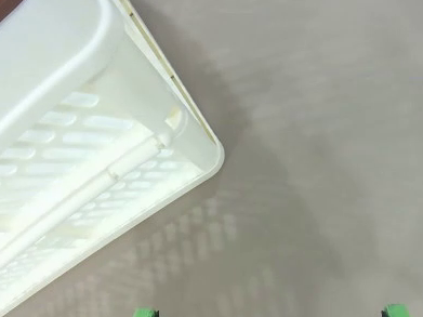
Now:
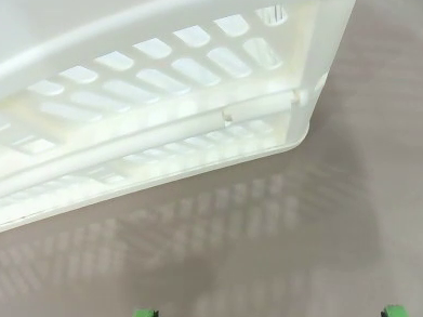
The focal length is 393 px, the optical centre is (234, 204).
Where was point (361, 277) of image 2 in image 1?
[311, 266]
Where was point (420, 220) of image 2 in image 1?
[353, 198]
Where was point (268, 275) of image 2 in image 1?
[227, 287]
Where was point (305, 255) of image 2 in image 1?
[254, 261]
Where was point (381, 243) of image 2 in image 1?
[320, 231]
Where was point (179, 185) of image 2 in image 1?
[134, 232]
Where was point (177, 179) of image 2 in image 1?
[131, 227]
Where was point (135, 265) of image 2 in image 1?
[119, 308]
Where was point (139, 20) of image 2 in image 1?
out of view
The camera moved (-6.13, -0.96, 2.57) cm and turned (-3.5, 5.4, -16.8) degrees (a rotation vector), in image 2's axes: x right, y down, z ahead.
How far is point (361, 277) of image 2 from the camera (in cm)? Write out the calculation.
Same point in image 1: (311, 266)
Lens distortion: too large to triangulate
Depth by eye: about 22.2 cm
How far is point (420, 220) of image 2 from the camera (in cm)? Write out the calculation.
Same point in image 1: (353, 198)
Lens distortion: too large to triangulate
Depth by eye: about 22.3 cm
